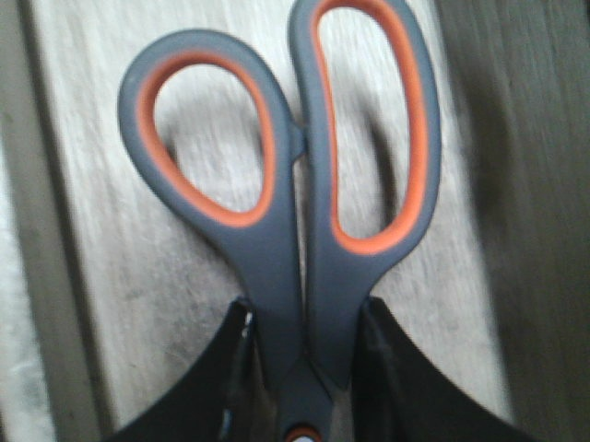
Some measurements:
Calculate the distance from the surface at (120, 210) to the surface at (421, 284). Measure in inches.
4.0 inches
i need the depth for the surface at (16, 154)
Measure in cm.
10.7 centimetres
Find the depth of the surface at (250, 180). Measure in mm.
145 millimetres
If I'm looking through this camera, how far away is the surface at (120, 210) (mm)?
136 millimetres
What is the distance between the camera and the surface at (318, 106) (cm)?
10.6 centimetres
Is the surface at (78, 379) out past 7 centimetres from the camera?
yes
